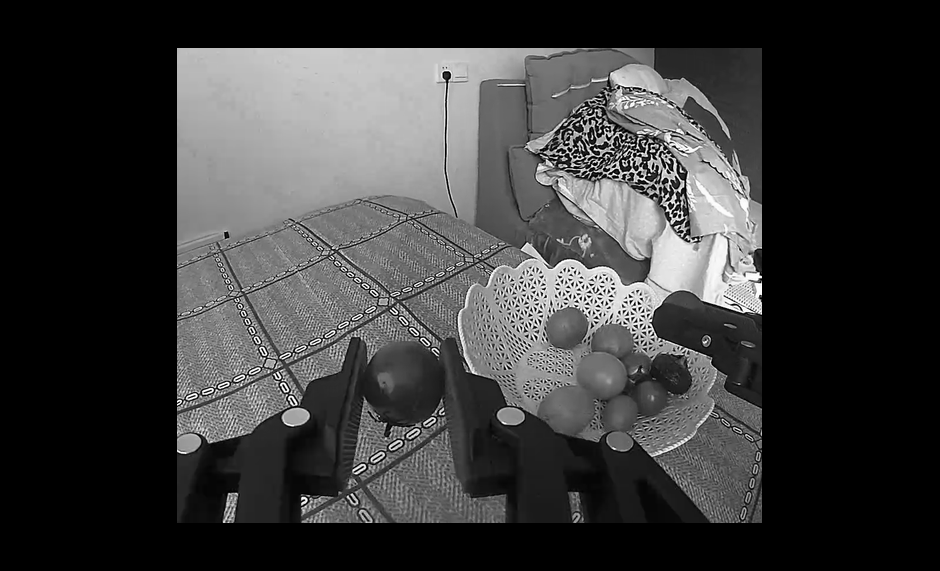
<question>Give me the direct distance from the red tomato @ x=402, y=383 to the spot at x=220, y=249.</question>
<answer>I'd say 46.5 centimetres.</answer>
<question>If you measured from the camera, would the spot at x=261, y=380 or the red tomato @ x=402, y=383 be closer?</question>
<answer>The red tomato @ x=402, y=383 sits closer.</answer>
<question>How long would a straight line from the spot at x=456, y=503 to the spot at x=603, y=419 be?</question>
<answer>11.9 centimetres or so.</answer>
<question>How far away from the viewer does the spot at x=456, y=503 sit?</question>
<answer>Maybe 20.3 centimetres.</answer>
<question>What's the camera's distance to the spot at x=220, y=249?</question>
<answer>About 42.0 centimetres from the camera.</answer>
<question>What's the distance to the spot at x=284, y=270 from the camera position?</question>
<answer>Its depth is about 38.9 centimetres.</answer>
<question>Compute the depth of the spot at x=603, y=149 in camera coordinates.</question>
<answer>Its depth is about 133.5 centimetres.</answer>
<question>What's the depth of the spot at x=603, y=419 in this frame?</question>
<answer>24.1 centimetres.</answer>
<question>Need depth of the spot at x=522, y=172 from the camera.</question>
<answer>Around 147.8 centimetres.</answer>
